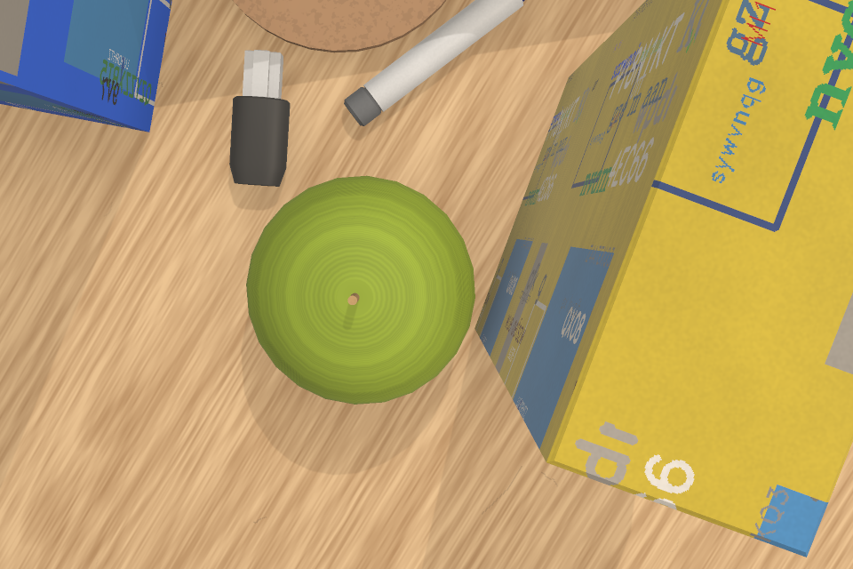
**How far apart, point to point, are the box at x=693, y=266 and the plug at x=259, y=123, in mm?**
approx. 202 mm

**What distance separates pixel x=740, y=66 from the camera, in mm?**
approx. 142 mm

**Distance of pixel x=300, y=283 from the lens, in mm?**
approx. 273 mm

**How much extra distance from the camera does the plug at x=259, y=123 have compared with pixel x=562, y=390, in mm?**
approx. 163 mm

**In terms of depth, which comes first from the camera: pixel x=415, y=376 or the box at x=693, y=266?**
the box at x=693, y=266

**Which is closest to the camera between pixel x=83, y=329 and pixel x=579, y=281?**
pixel x=579, y=281

